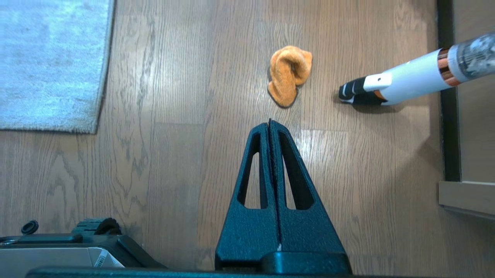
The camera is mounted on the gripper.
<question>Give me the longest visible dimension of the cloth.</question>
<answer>~14.7 cm.</answer>
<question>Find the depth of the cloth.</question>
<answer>~62.0 cm.</answer>
